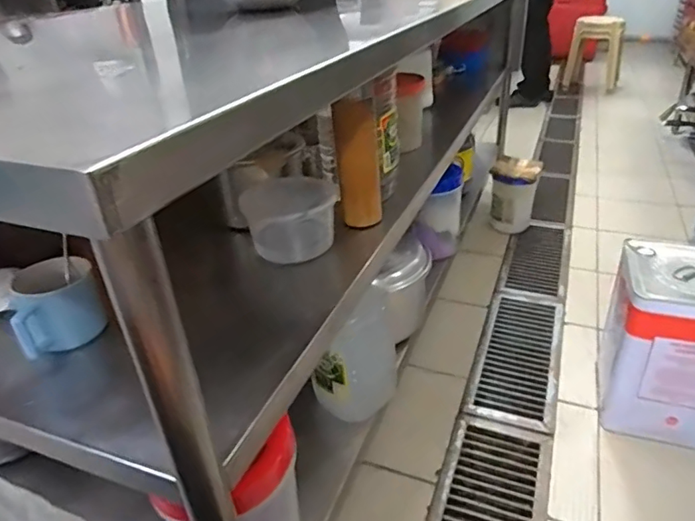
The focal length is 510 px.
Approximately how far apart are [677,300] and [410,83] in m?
0.699

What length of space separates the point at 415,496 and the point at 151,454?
65.0 cm

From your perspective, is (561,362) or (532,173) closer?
(561,362)

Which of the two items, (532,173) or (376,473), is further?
(532,173)

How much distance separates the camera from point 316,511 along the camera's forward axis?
2.537 feet

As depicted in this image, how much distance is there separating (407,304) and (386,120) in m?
0.380

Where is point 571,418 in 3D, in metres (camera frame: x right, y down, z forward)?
(0.511, 0.358, 1.137)

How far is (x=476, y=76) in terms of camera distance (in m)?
1.938

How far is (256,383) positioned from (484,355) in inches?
35.59

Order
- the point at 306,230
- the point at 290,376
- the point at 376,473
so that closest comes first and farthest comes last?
1. the point at 290,376
2. the point at 306,230
3. the point at 376,473

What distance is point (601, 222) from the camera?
74.70 inches

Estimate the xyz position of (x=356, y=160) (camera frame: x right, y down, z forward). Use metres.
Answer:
(0.015, -0.163, 0.814)

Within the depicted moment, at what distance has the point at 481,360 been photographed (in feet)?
4.331

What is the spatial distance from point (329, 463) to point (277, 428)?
30.3cm

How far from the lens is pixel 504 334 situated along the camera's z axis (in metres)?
1.405

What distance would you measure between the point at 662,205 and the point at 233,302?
6.069ft

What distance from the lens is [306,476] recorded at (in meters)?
0.838

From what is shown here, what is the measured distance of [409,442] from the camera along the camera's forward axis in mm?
1095

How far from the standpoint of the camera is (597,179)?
2.276m

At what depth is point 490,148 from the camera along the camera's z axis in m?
2.016

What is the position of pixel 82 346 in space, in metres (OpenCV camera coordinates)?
(-0.323, 0.105, 0.649)

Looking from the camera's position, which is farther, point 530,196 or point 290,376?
point 530,196

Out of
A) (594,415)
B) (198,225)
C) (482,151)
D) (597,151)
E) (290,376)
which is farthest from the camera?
(597,151)
